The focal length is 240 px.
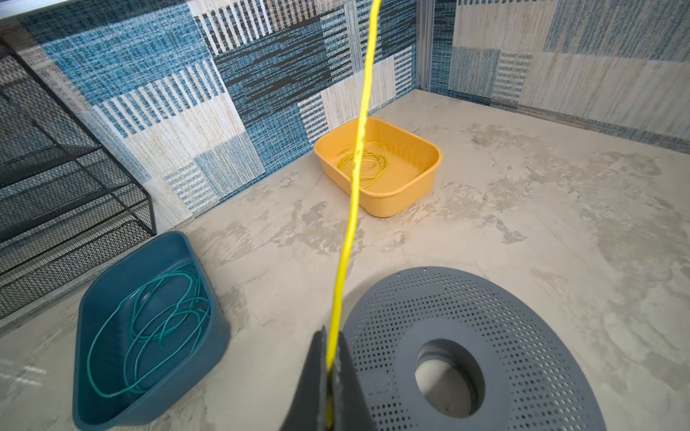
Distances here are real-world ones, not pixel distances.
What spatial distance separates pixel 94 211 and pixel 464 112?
827mm

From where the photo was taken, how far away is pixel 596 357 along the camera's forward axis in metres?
0.245

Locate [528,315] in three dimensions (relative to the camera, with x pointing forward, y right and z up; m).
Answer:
(0.223, 0.183, -0.093)

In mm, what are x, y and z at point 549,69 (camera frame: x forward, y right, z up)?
(518, 471, 279)

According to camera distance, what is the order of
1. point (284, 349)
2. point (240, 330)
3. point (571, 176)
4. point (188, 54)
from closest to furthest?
point (284, 349), point (240, 330), point (571, 176), point (188, 54)

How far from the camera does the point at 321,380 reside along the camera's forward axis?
0.069m

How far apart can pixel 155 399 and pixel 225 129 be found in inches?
17.88

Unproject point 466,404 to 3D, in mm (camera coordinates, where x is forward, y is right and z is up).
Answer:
(240, 135, -183)

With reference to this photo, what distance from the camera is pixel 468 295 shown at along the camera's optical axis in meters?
0.246

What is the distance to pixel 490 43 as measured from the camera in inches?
23.04

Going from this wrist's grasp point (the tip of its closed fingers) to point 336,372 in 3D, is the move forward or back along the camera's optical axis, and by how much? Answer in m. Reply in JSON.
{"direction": "back", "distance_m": 0.023}

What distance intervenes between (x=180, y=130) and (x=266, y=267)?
0.322 m

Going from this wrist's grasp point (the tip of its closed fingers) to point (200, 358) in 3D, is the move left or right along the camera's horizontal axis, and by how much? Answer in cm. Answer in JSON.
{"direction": "left", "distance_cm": 15.2}

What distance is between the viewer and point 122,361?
0.339m

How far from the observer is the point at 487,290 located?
0.246 m

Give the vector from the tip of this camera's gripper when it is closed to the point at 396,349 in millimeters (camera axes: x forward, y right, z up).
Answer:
(134, 62, -74)

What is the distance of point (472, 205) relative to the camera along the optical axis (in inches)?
15.98

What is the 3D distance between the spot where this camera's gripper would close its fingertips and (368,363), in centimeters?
16.0

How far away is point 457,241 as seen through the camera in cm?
36.7

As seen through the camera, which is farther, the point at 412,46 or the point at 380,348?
the point at 412,46

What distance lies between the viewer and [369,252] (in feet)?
1.267

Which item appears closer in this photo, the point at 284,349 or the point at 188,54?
the point at 284,349

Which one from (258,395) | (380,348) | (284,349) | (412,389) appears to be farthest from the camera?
(284,349)

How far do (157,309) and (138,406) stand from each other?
6.87 inches

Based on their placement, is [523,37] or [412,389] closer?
[412,389]

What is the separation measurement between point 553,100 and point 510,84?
0.324ft

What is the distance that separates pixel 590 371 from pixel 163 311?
1.793ft
